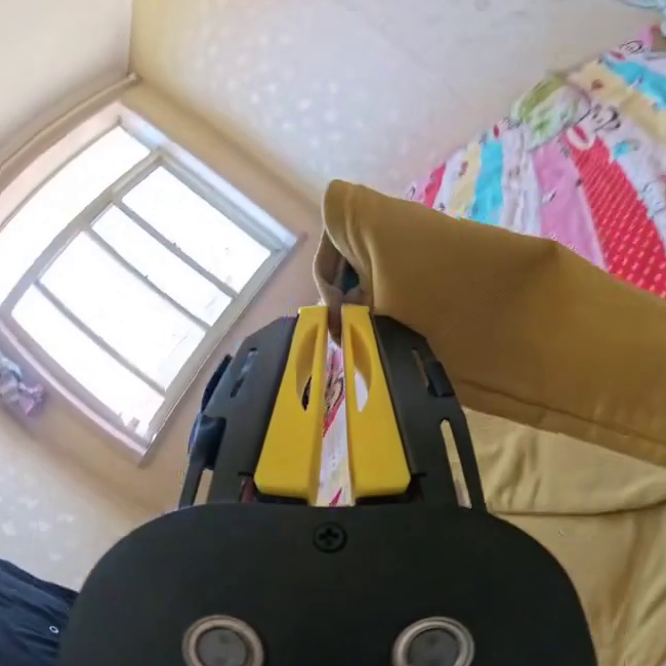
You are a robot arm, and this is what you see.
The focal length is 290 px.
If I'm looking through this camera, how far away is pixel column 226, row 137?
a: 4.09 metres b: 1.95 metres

b

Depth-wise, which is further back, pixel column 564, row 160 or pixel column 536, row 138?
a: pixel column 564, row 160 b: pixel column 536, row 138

b

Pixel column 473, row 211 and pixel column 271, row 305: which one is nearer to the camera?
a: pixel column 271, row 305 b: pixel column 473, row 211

b

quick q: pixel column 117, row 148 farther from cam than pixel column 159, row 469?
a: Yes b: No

a

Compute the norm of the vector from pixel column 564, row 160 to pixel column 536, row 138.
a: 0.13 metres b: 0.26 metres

b

